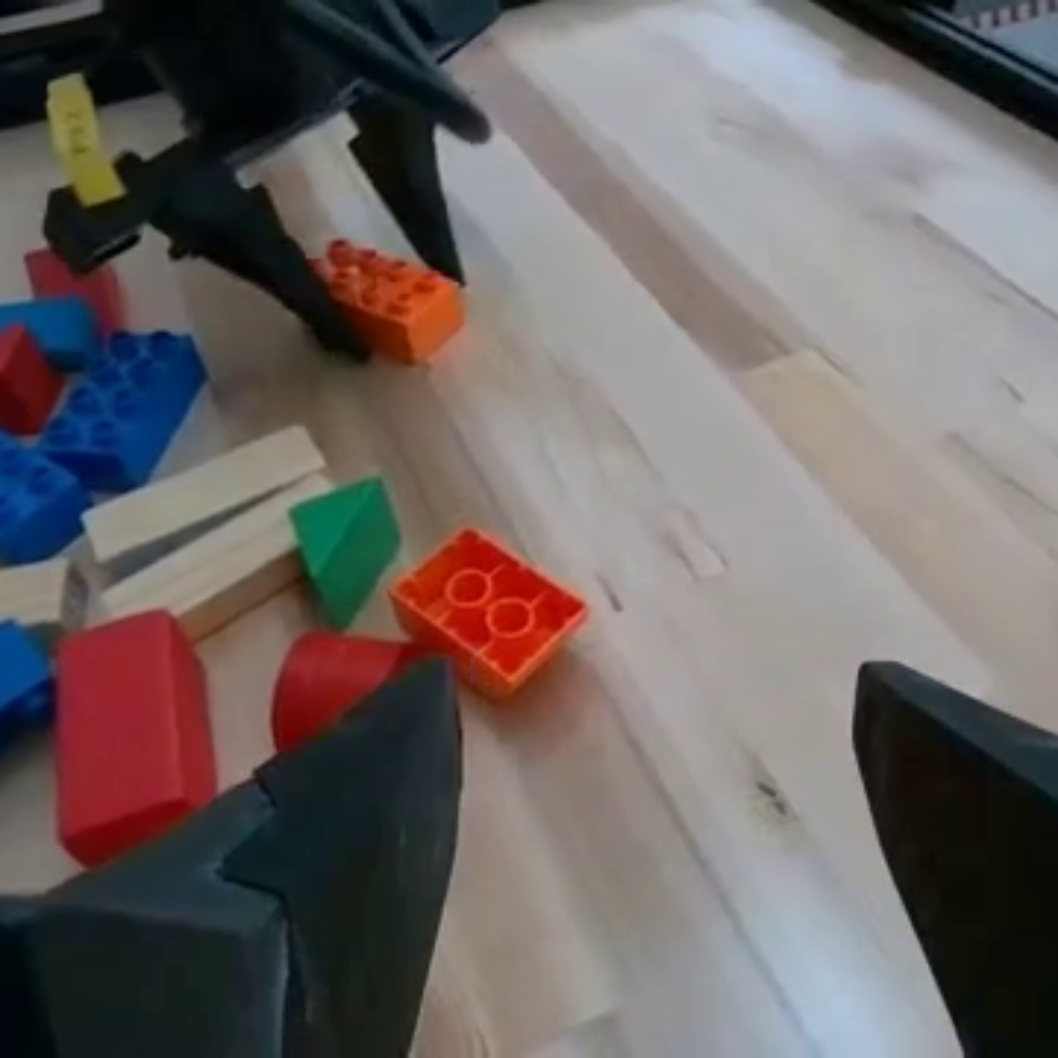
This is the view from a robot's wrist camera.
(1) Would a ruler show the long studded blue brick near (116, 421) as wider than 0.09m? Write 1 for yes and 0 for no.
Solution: 0
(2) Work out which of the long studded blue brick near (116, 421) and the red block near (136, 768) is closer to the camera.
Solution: the red block
